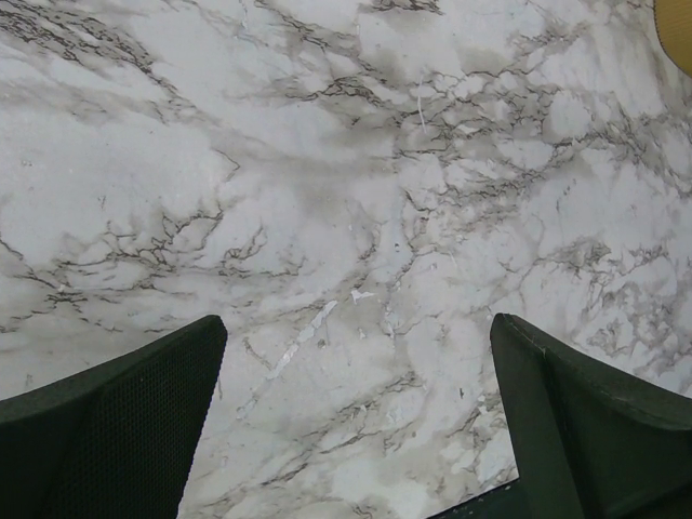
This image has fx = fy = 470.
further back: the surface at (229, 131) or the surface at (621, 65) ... surface at (621, 65)
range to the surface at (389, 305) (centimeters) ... 32.1
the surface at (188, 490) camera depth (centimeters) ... 25.4
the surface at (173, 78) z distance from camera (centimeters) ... 23.9
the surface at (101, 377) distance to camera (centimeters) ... 9.5
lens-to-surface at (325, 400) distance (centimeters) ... 29.7
